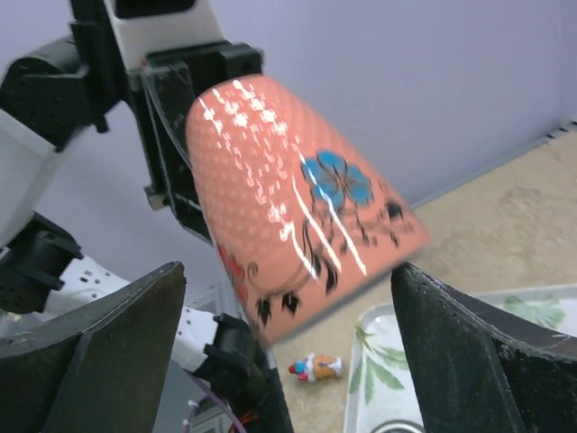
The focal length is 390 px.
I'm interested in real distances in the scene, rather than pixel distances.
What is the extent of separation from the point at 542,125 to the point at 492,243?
0.366 m

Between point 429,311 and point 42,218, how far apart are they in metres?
0.452

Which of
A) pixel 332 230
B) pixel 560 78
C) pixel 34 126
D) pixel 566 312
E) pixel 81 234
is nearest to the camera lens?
pixel 332 230

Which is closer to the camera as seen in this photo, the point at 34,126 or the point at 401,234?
the point at 401,234

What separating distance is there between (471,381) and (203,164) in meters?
0.122

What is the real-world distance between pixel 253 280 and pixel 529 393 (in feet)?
0.292

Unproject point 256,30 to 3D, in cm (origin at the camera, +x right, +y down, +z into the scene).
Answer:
(-5.0, -29.2, 61.6)

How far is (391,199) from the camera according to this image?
0.457ft

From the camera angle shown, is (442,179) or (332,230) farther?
(442,179)

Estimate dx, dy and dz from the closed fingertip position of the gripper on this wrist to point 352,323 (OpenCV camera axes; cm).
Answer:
(10.3, 14.3, 47.5)

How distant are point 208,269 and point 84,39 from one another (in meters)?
0.590

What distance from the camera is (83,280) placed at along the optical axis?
1.449 ft

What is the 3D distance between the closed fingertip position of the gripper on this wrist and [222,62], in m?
0.129

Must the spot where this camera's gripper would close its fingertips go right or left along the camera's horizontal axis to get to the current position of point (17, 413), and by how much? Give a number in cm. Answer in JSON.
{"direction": "left", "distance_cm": 4.0}

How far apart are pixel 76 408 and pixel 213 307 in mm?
735

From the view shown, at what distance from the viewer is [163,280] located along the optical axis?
0.125 metres

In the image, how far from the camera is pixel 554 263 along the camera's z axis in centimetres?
55.9

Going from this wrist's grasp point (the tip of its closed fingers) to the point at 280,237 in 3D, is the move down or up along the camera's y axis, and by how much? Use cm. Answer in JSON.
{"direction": "up", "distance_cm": 2.1}

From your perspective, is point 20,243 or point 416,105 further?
point 416,105

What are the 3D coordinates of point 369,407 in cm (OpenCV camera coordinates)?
(10.5, 24.8, 50.3)

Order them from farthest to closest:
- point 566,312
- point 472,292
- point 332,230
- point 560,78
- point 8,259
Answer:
point 560,78 > point 472,292 > point 566,312 > point 8,259 > point 332,230

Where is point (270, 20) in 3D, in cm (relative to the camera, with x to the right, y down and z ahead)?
(-2.8, -30.6, 61.4)

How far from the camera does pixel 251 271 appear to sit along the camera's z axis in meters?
0.136

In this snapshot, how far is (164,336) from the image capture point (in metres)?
0.126

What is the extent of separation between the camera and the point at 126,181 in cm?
67.9

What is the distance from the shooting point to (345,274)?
0.402ft

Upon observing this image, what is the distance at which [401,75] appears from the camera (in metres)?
0.703
